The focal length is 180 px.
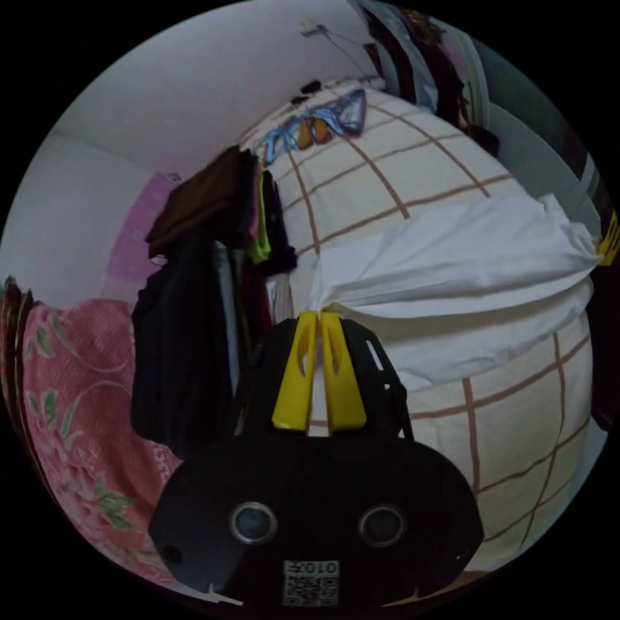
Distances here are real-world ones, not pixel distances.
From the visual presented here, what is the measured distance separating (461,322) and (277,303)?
0.403 meters

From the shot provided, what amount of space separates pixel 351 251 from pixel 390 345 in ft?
0.765

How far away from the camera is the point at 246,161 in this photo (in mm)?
408

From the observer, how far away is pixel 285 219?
56.7 centimetres

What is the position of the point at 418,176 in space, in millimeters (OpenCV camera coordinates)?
(278, -369, 343)

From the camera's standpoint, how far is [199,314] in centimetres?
22.7

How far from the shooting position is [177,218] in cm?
38.7

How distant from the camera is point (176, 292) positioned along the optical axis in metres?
0.212

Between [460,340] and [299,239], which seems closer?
[460,340]

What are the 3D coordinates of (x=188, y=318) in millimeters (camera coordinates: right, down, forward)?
(-169, 2, 212)

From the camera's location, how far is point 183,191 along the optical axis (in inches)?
17.04

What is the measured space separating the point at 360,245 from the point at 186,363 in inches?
16.21

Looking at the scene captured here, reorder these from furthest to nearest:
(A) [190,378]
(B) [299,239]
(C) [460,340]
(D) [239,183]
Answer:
1. (B) [299,239]
2. (D) [239,183]
3. (C) [460,340]
4. (A) [190,378]

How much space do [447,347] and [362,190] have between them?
446 millimetres

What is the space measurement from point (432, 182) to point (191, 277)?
0.568 meters

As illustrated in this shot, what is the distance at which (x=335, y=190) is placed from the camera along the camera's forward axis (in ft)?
1.541

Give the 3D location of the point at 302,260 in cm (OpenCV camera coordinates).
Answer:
(-3.0, -15.7, 49.2)

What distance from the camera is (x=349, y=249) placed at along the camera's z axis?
41.5cm

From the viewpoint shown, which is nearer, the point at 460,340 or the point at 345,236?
the point at 460,340

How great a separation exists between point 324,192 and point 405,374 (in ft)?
1.807

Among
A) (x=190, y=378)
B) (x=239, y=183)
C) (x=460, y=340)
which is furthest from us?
(x=239, y=183)

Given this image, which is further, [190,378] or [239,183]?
[239,183]

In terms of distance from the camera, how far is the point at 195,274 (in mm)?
236
